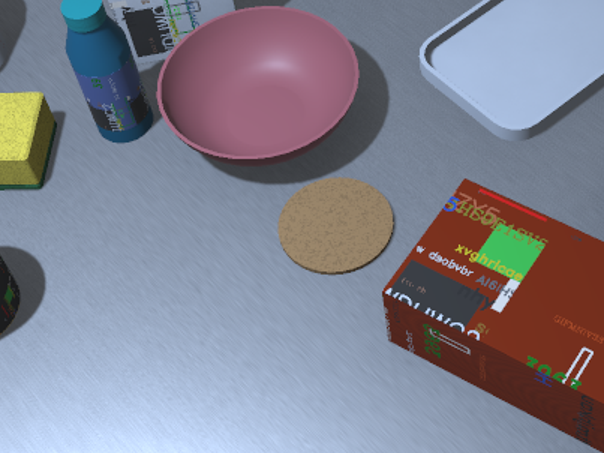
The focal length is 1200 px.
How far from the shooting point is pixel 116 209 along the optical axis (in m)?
0.935

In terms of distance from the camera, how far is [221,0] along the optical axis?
38.41 inches

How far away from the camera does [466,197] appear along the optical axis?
81.7 cm

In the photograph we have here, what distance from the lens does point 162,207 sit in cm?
93.0

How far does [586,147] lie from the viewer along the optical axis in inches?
35.95

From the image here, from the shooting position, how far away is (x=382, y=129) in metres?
0.948

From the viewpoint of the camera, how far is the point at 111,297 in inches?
34.95

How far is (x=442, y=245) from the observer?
79.7 centimetres
